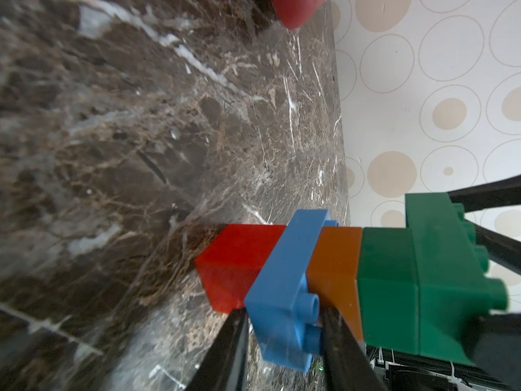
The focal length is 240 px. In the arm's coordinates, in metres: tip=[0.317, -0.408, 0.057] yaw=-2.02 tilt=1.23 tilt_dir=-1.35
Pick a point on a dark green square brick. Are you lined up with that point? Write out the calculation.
Dark green square brick: pixel (388, 286)
Where the gripper would land if lowered vertically: (282, 320)
Error right in the image ≈ -0.001 m
Error up in the image ≈ 0.015 m
Image right, in the arm's axes = (cos(yaw), sin(yaw)) = (cos(-2.02), sin(-2.02)) = (-0.434, -0.901)
Image up, in the arm's axes = (-sin(yaw), cos(yaw)) = (0.901, -0.434)
Move = error right · image right + error up · image up = -0.001 · (-0.434, -0.901) + 0.015 · (0.901, -0.434) = (0.014, -0.006) m
Target = tip + move = (0.317, -0.408) + (0.014, -0.006) = (0.331, -0.414) m
Distance to move = √(0.014² + (-0.006)²) = 0.015 m
Lined up (within 0.02 m)? 0.015 < 0.02, so yes
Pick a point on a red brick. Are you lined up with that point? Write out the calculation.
Red brick: pixel (236, 264)
Where the gripper would land if lowered vertically: (282, 320)
Error right in the image ≈ 0.001 m
Error up in the image ≈ 0.018 m
Image right, in the arm's axes = (cos(yaw), sin(yaw)) = (cos(-2.02), sin(-2.02)) = (-0.434, -0.901)
Image up, in the arm's axes = (-sin(yaw), cos(yaw)) = (0.901, -0.434)
Move = error right · image right + error up · image up = 0.001 · (-0.434, -0.901) + 0.018 · (0.901, -0.434) = (0.016, -0.009) m
Target = tip + move = (0.317, -0.408) + (0.016, -0.009) = (0.333, -0.417) m
Distance to move = √(0.016² + (-0.009)²) = 0.018 m
Lined up (within 0.02 m)? 0.018 < 0.02, so yes
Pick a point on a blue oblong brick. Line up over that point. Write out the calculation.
Blue oblong brick: pixel (284, 286)
Where the gripper would land if lowered vertically: (282, 320)
Error right in the image ≈ -0.009 m
Error up in the image ≈ 0.014 m
Image right, in the arm's axes = (cos(yaw), sin(yaw)) = (cos(-2.02), sin(-2.02)) = (-0.434, -0.901)
Image up, in the arm's axes = (-sin(yaw), cos(yaw)) = (0.901, -0.434)
Move = error right · image right + error up · image up = -0.009 · (-0.434, -0.901) + 0.014 · (0.901, -0.434) = (0.017, 0.002) m
Target = tip + move = (0.317, -0.408) + (0.017, 0.002) = (0.334, -0.406) m
Distance to move = √(0.017² + 0.002²) = 0.017 m
Lined up before moving (within 0.02 m)? 0.017 < 0.02, so yes
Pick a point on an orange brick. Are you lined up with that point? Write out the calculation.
Orange brick: pixel (336, 267)
Where the gripper would land if lowered vertically: (282, 320)
Error right in the image ≈ 0.002 m
Error up in the image ≈ 0.020 m
Image right, in the arm's axes = (cos(yaw), sin(yaw)) = (cos(-2.02), sin(-2.02)) = (-0.434, -0.901)
Image up, in the arm's axes = (-sin(yaw), cos(yaw)) = (0.901, -0.434)
Move = error right · image right + error up · image up = 0.002 · (-0.434, -0.901) + 0.020 · (0.901, -0.434) = (0.017, -0.010) m
Target = tip + move = (0.317, -0.408) + (0.017, -0.010) = (0.334, -0.418) m
Distance to move = √(0.017² + (-0.010)²) = 0.01972 m
Lined up (within 0.02 m)? 0.01972 < 0.02, so yes
